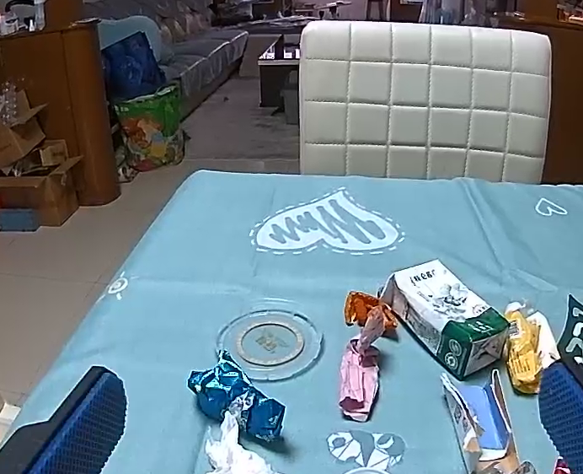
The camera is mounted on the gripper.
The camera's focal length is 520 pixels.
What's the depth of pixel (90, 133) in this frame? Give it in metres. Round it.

~2.3 metres

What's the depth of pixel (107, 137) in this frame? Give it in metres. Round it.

~2.4 metres

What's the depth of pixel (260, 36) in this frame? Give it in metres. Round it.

~4.7 metres

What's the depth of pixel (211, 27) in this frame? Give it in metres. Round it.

~5.1 metres

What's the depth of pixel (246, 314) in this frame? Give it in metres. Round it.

~0.5 metres

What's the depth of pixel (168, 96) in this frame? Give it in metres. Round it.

~2.7 metres

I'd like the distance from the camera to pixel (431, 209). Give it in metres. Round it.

~0.6 metres

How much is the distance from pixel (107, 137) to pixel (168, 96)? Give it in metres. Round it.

~0.5 metres

